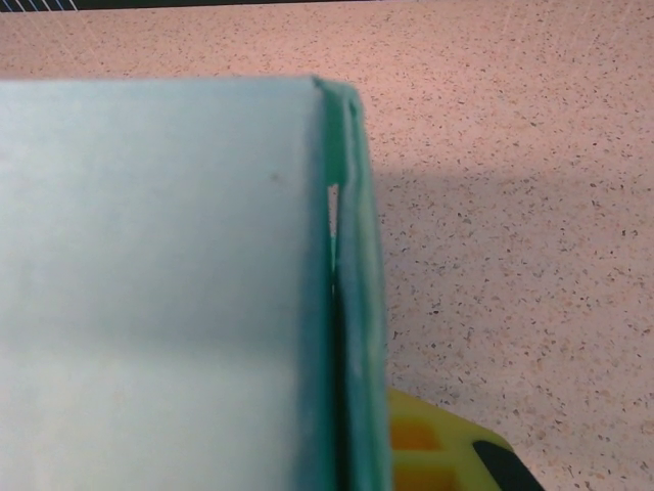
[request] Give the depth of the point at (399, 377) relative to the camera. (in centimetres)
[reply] roughly 21.7 cm
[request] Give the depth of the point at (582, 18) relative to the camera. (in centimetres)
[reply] roughly 36.4 cm
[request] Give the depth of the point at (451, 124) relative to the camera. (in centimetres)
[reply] roughly 31.3 cm
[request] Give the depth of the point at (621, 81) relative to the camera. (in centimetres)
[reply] roughly 31.7 cm
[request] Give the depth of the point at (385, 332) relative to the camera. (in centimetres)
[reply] roughly 21.6 cm
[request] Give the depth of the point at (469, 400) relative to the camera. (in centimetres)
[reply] roughly 20.7 cm
